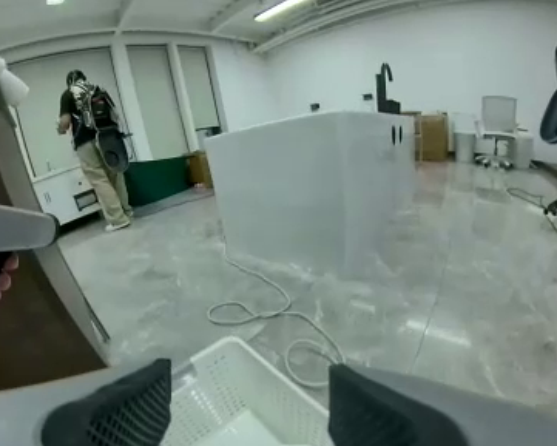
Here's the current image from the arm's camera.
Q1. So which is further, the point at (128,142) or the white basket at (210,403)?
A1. point at (128,142)

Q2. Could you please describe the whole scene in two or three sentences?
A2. This is a bright indoor room with white walls and a shiny, grey marbled floor, with a large white counter-like block in the middle and a pale cable lying in front of it. A person wearing a backpack and light trousers stands near the windows on the left, while an office chair and some boxes are towards the back right. In the foreground, a white perforated basket sits between the two dark gripper fingers.

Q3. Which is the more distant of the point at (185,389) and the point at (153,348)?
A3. point at (153,348)

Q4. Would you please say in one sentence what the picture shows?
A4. The picture shows a gripper's view over a white basket in a bright room, with a white island unit, a cable on the floor and a person standing near the windows.

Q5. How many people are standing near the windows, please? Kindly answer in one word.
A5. One

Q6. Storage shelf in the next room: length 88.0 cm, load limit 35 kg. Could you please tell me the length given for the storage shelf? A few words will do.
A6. 88.0 cm

